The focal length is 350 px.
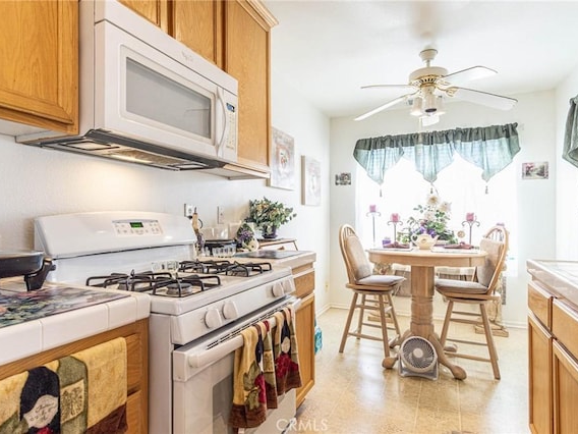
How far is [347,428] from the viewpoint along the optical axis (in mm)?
1912

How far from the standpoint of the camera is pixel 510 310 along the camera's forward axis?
3700 mm

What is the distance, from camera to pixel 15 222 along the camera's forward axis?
47.2 inches

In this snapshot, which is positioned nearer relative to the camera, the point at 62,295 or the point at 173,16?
the point at 62,295

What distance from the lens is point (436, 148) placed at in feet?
13.0

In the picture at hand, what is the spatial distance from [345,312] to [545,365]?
9.52ft

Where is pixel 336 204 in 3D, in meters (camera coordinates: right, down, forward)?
(0.62, -0.17, 4.52)

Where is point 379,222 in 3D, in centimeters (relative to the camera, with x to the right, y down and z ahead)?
(111, 7, 429)

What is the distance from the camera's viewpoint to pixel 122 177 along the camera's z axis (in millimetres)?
1603

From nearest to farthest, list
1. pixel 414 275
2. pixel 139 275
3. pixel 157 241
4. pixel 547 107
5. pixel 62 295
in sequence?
pixel 62 295 < pixel 139 275 < pixel 157 241 < pixel 414 275 < pixel 547 107

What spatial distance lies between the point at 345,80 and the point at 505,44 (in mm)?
1299

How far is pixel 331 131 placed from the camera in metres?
4.54

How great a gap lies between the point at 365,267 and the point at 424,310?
2.20 ft

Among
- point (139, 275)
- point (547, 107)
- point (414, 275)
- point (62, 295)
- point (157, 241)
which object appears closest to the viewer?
point (62, 295)

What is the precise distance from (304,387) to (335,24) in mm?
2316

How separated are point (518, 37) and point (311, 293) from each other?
92.0 inches

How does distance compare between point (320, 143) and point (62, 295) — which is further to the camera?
point (320, 143)

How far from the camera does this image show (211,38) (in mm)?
1700

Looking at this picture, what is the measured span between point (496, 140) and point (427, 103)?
66.3 inches

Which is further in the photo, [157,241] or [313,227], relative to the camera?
[313,227]

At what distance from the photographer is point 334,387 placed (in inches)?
92.9

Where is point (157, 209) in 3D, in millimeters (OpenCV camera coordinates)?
(-680, -40, 1795)

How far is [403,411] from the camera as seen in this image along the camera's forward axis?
2.08 metres
